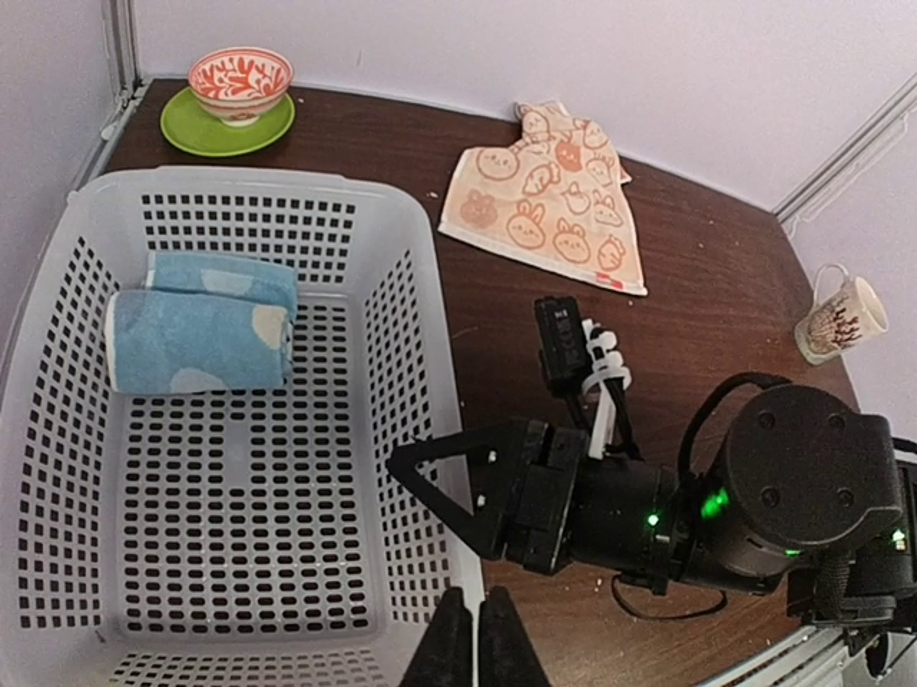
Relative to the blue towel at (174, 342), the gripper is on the right.
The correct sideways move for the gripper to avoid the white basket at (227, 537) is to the right.
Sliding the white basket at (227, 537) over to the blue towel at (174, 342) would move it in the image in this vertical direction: up.
